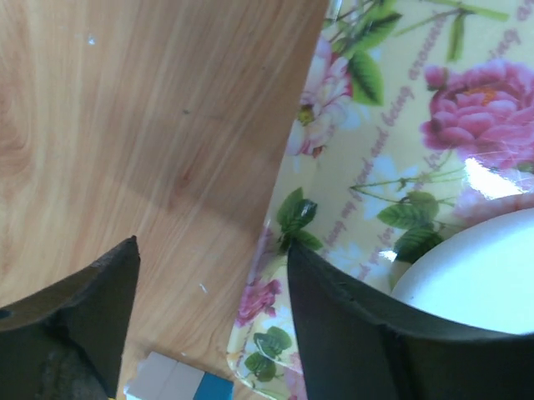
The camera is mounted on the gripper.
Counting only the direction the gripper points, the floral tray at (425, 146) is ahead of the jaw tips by 0.6 centimetres.
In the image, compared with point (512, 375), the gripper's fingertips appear higher.
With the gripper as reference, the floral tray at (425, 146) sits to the right.
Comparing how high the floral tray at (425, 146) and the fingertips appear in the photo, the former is higher.
